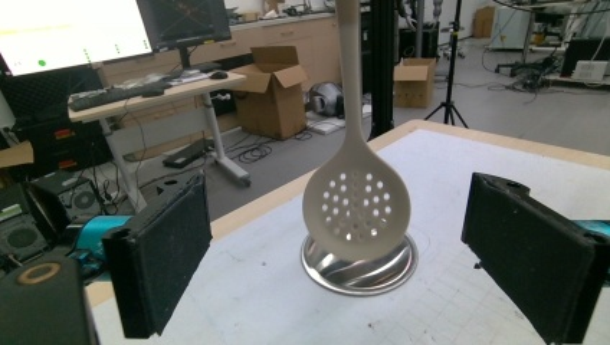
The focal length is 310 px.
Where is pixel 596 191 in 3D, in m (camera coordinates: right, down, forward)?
(0.437, 0.029, 0.465)

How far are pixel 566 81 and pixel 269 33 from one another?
9.030ft

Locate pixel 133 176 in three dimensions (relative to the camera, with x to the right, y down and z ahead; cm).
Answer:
(-120.5, 2.5, 217.7)

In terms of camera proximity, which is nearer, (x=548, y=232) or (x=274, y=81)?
(x=548, y=232)

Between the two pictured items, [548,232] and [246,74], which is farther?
[246,74]

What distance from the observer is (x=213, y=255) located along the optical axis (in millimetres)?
433

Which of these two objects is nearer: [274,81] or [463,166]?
[463,166]

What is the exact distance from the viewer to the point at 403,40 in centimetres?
373.6

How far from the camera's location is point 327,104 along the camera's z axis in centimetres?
262.8

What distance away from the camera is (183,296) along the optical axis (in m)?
0.37

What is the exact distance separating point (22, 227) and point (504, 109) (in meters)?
3.14

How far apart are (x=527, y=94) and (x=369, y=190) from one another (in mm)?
3312

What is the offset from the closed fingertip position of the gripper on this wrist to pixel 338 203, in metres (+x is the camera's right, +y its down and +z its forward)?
(0.023, 0.022, 0.189)

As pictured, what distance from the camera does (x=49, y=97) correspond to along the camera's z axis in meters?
2.29

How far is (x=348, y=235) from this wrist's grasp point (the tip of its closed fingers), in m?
0.20

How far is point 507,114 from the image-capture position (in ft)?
8.10

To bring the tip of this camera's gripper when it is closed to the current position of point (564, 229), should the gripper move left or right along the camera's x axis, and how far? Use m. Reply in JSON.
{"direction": "right", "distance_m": 0.040}

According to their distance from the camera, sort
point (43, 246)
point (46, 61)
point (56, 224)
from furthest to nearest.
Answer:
point (56, 224)
point (46, 61)
point (43, 246)

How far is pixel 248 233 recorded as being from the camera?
18.41 inches

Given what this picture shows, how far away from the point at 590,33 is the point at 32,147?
15.372ft

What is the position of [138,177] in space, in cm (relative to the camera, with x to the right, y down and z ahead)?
(-114.9, 3.4, 214.8)

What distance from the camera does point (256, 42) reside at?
8.645ft

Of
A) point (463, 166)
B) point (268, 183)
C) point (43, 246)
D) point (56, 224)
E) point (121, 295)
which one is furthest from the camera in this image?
point (268, 183)

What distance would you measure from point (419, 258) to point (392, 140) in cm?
41.7

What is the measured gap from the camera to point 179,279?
0.247 ft

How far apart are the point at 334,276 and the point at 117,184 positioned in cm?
208.3

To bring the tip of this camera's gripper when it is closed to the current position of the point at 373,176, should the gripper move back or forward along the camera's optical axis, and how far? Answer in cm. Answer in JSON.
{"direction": "forward", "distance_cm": 17.2}
